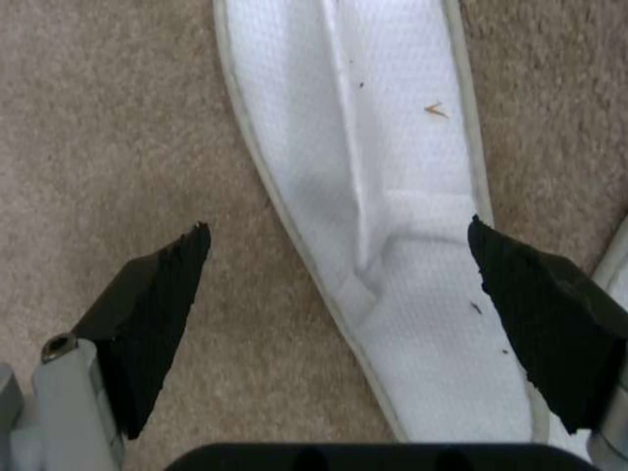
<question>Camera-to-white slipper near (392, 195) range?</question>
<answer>Roughly 16.3 cm.</answer>
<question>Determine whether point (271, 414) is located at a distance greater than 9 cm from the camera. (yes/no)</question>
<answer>Yes.</answer>
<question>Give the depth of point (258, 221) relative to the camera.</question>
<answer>It's 19.6 cm away.</answer>
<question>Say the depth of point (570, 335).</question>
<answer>Point (570, 335) sits about 7.9 cm away.</answer>
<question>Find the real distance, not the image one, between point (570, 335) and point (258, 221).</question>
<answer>About 15.5 cm, straight-line.</answer>
